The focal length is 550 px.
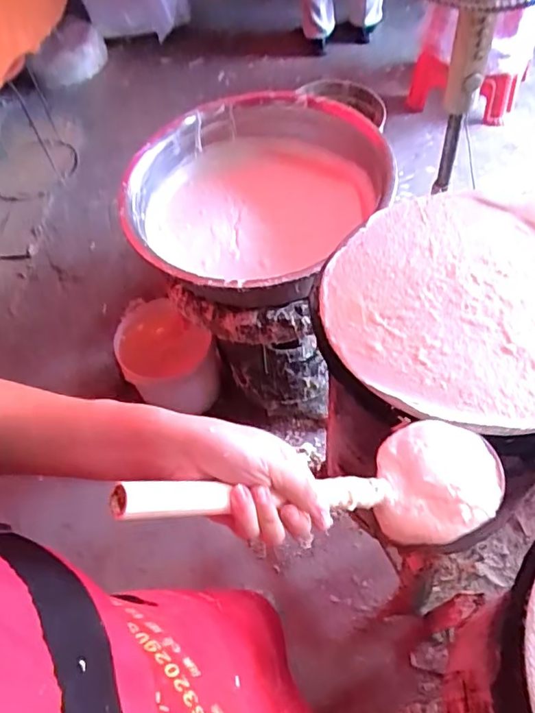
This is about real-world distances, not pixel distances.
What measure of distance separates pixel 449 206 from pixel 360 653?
1017 mm

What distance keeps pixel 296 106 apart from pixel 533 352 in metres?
0.869

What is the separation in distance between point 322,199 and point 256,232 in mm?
226

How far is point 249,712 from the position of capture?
0.503 meters

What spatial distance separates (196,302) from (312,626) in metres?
0.835

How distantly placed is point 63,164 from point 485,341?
2.177 m

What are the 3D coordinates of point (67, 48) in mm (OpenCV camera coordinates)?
(-838, -1292, 2288)

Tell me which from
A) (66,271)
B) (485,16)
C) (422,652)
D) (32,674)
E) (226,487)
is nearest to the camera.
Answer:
(32,674)

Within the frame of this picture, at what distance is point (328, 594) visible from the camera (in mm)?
1345

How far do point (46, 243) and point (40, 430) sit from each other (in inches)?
75.77

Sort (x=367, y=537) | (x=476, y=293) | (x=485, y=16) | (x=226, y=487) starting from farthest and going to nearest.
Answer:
(x=367, y=537)
(x=485, y=16)
(x=476, y=293)
(x=226, y=487)

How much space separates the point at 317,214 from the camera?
1317 millimetres

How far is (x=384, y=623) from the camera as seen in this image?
1.280 meters

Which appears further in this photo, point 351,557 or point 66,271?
point 66,271

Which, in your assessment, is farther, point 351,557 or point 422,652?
point 351,557

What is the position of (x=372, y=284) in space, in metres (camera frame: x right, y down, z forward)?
(0.139, -0.095, 0.720)

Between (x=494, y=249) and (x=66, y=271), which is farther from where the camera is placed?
(x=66, y=271)

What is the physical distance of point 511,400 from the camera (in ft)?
1.989

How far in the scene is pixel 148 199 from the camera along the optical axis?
116.8cm

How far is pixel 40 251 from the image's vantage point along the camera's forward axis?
207.1 centimetres

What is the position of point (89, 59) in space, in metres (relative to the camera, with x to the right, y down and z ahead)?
(-0.692, -1.155, 2.121)

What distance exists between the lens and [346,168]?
1234 millimetres

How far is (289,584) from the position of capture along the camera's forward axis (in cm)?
137.6
